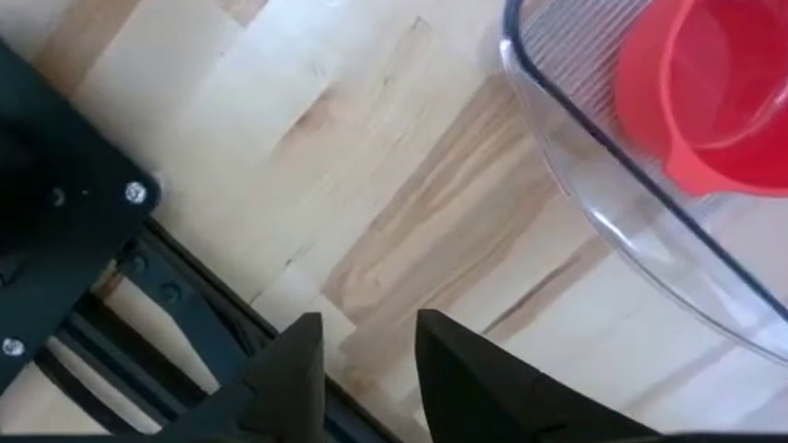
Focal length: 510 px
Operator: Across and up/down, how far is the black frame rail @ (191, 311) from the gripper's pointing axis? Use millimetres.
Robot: It's 70 mm left and 52 mm down.
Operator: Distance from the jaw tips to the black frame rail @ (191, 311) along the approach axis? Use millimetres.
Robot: 111 mm along the approach axis.
